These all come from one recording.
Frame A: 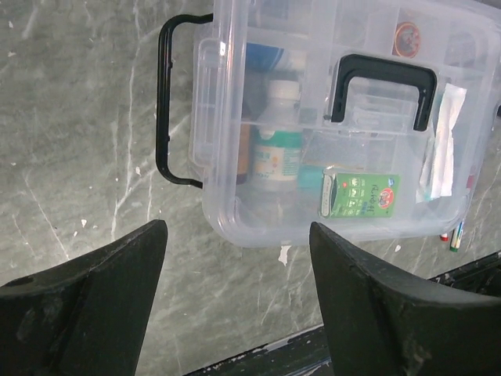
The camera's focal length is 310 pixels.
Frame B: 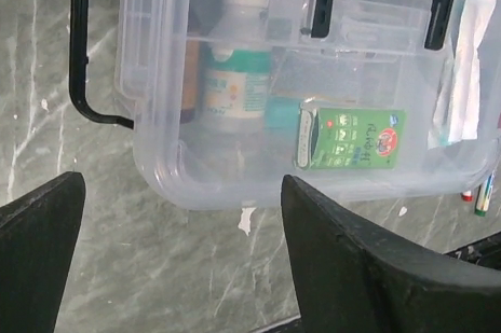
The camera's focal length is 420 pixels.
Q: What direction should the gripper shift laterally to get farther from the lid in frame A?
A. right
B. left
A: B
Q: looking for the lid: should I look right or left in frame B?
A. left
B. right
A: B
